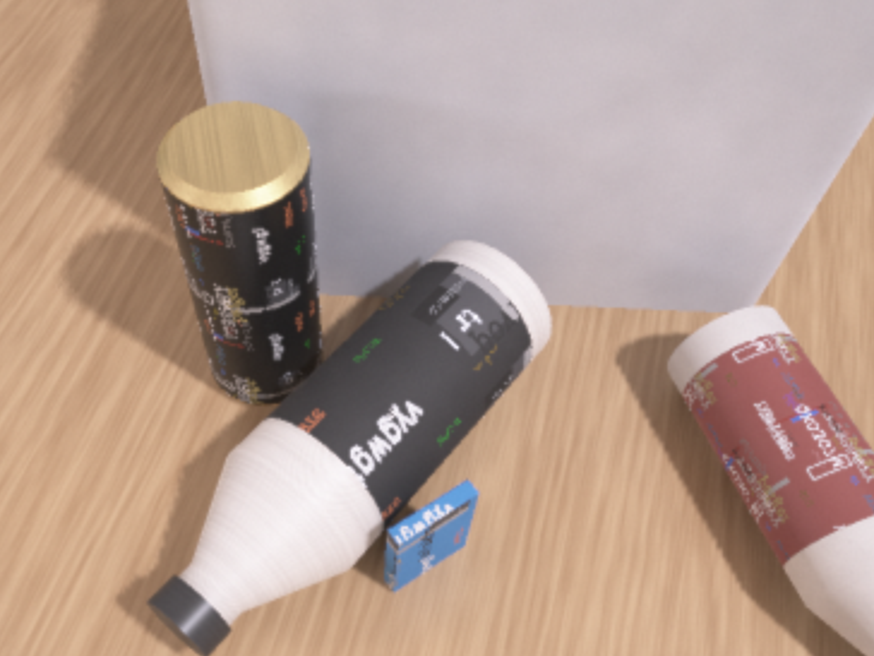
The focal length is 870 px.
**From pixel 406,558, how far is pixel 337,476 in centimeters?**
4 cm.

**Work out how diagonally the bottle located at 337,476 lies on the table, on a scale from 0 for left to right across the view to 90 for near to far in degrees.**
53°.

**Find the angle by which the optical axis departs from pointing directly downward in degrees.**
36°.

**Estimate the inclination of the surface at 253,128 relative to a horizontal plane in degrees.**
0°.

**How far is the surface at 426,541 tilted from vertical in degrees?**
1°.

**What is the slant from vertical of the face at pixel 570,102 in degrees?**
0°.

